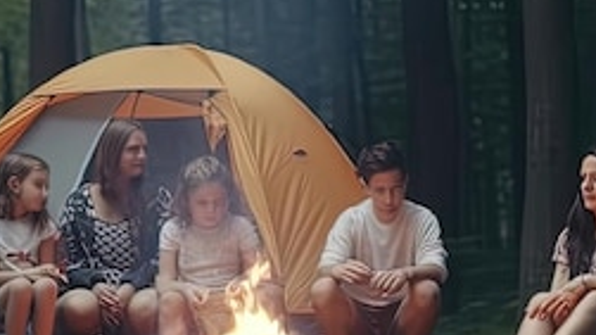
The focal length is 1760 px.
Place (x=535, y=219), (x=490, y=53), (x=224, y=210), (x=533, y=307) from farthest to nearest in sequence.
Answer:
(x=490, y=53)
(x=535, y=219)
(x=224, y=210)
(x=533, y=307)

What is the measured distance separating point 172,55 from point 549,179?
2037 millimetres

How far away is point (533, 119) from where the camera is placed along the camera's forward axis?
9.22 m

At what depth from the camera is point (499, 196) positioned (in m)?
24.0

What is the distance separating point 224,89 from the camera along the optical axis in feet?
28.2

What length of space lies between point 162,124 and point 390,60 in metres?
10.9

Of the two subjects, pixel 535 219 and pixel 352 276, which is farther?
pixel 535 219

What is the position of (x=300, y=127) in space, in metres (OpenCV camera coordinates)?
(0.01, -0.20, 8.78)

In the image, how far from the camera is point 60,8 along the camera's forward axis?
1075 centimetres

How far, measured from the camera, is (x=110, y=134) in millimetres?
7971

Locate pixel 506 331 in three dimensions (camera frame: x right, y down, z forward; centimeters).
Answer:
(131, 102, 1111)

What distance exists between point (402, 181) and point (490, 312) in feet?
16.3

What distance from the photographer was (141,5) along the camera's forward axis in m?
24.0

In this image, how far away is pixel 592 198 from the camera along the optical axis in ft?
21.7

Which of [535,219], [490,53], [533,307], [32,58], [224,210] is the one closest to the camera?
[533,307]

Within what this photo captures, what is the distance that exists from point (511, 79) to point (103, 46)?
9410 millimetres

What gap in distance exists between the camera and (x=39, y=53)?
35.3 feet

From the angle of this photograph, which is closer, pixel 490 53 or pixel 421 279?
pixel 421 279

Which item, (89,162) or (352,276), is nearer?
(352,276)

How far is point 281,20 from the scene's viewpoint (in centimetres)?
1838

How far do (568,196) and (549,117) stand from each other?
0.42 metres

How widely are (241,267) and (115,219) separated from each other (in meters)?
0.73

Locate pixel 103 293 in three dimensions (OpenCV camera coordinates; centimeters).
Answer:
(-84, 54, 764)
